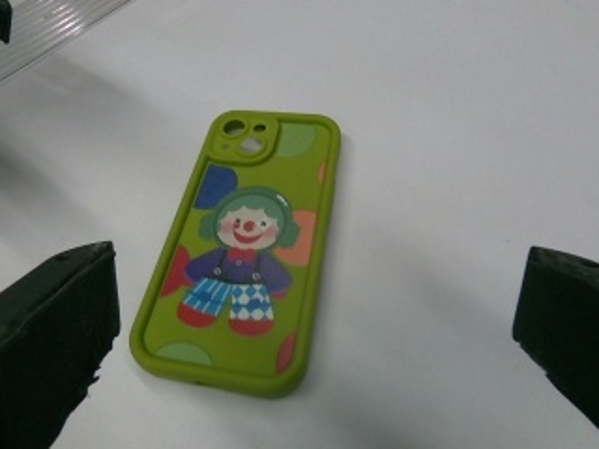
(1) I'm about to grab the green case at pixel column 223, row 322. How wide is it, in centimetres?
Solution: 7.4 cm
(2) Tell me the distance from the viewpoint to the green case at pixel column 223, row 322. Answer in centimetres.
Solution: 17.1 cm
